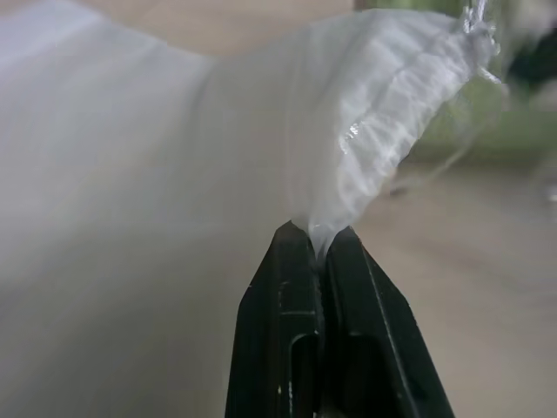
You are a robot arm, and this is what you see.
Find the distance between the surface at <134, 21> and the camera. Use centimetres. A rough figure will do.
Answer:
22 centimetres, roughly.
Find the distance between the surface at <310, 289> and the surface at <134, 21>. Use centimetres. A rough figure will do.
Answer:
About 23 centimetres apart.
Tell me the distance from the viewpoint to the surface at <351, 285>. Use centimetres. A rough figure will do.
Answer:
The depth is 6 centimetres.
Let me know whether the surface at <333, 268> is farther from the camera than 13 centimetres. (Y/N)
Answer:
N
